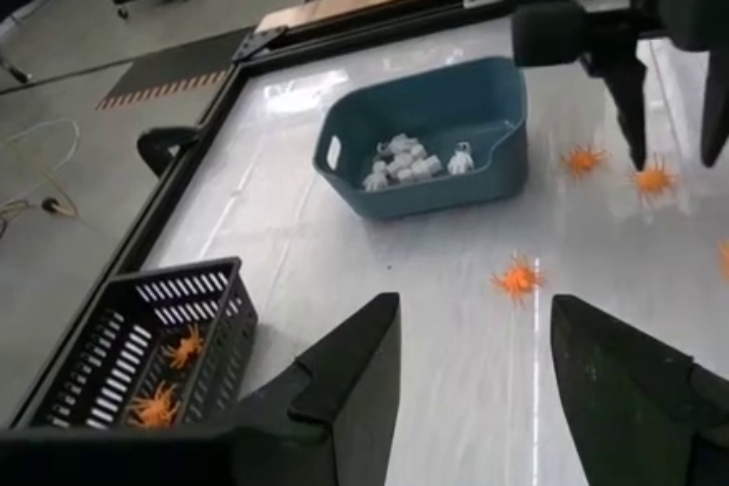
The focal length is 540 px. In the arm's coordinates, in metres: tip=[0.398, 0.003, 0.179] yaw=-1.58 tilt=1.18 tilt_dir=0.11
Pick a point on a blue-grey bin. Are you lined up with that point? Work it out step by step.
Blue-grey bin: pixel (424, 136)
Going straight down, the gripper lands: below the image
Error right in the image ~ -0.060 m
Error up in the image ~ 0.309 m
Image right, in the arm's axes = (cos(yaw), sin(yaw)) = (cos(-1.58), sin(-1.58)) = (-0.009, -1.000)
Image up, in the arm's axes = (-sin(yaw), cos(yaw)) = (1.000, -0.009)
Move = error right * image right + error up * image up = -0.060 * (-0.009, -1.000) + 0.309 * (1.000, -0.009) = (0.310, 0.057) m
Target = tip + move = (0.398, 0.003) + (0.310, 0.057) = (0.708, 0.060) m
Length of the move = sqrt(0.310**2 + 0.057**2) = 0.315 m
Lined up (within 0.02 m)? 0.315 >= 0.02, so no
